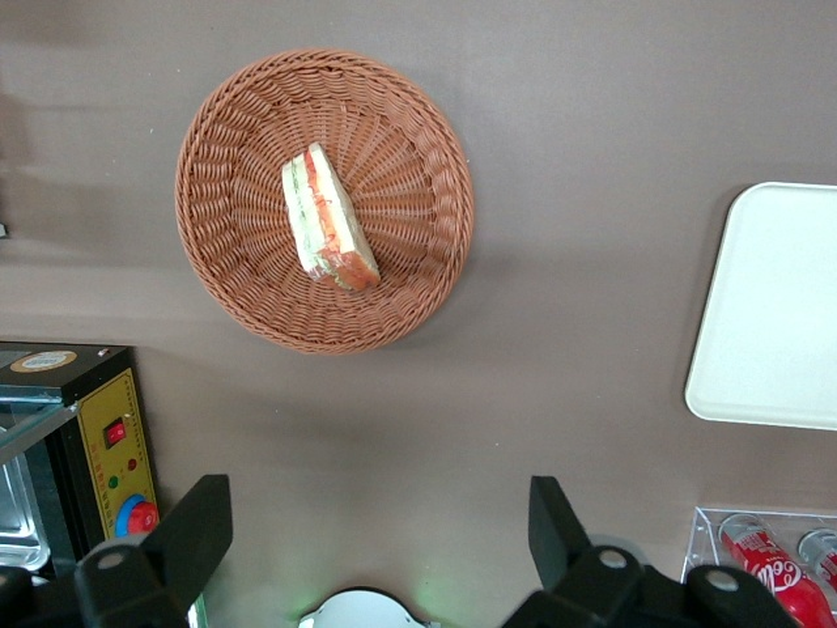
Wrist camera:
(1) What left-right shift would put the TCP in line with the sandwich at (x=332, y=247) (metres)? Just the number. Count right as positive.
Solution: -0.062
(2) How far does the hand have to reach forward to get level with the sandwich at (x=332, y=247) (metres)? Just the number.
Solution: 0.283
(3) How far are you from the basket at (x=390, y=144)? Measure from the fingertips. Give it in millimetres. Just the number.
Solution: 418
